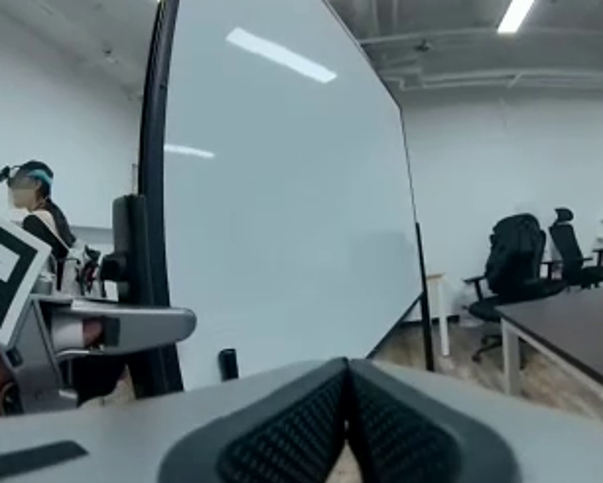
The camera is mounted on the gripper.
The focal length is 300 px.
measured depth of the spot at pixel (513,318) (meters): 0.9
measured depth of the spot at pixel (131,71) (meters): 2.7
measured depth of the spot at pixel (442,131) (meters): 3.1
measured depth of the spot at pixel (505,42) (meters): 2.7
measured depth of the spot at pixel (121,95) (meters): 2.9
measured depth of the spot at pixel (527,192) (meters): 2.9
depth of the spot at pixel (509,95) (meters): 2.9
Euclidean distance the spot at pixel (509,95) to the spot at pixel (442,131) (meters): 1.1
